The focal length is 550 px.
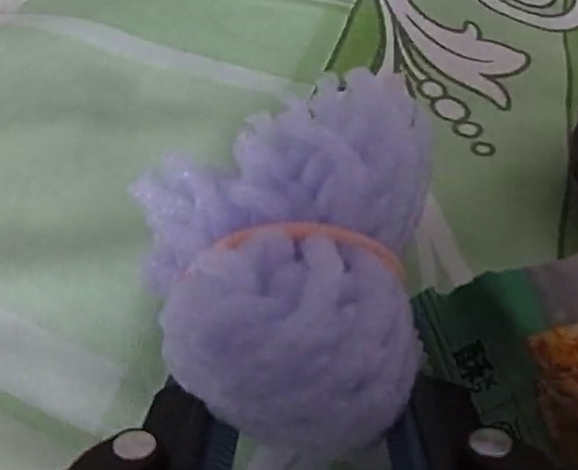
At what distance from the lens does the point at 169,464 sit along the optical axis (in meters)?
0.077

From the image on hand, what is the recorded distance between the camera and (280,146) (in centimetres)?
9.3

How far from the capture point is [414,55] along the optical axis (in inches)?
7.23

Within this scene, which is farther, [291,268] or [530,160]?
[530,160]

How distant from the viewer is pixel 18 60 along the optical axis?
17.0 centimetres

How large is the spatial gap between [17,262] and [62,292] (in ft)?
0.054

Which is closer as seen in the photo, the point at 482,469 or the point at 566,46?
the point at 482,469

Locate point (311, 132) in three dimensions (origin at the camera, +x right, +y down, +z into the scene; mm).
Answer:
(4, -18, 94)

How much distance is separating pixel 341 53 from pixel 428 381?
125mm

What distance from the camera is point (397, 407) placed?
0.087 meters

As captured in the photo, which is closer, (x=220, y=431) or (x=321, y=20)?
(x=220, y=431)

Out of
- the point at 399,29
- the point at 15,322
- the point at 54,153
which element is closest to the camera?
the point at 15,322

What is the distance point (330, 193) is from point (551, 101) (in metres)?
0.129

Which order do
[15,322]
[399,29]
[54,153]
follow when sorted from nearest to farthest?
[15,322], [54,153], [399,29]

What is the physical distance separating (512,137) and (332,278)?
11.5 centimetres

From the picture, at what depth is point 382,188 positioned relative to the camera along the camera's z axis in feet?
0.308

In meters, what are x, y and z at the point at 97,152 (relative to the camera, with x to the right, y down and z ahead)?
(-0.056, -0.024, 0.152)

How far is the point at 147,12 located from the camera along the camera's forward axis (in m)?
0.187

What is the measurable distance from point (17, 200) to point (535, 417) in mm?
140

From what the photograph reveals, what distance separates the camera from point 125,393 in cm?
12.0

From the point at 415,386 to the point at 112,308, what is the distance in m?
0.076

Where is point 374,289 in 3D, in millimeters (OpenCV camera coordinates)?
(13, 8, 83)

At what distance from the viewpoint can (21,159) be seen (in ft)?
0.489
